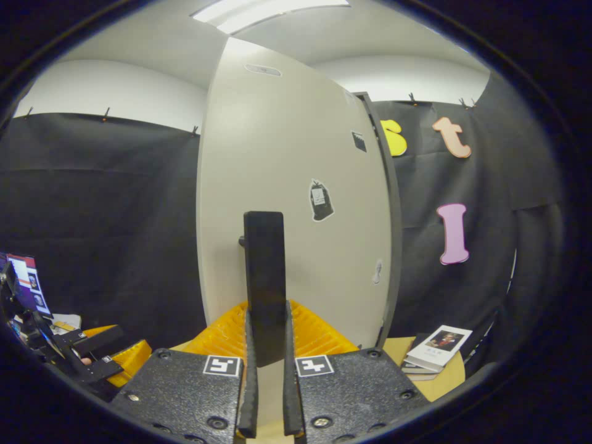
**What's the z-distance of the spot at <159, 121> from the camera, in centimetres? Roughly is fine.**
approximately 112 cm

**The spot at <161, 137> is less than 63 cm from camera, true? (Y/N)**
N

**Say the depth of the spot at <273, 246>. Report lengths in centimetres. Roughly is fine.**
approximately 14 cm

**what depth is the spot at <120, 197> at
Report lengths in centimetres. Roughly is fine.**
approximately 72 cm

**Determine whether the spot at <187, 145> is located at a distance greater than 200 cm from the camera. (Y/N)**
N

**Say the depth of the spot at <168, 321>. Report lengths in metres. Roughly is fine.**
approximately 0.77 m

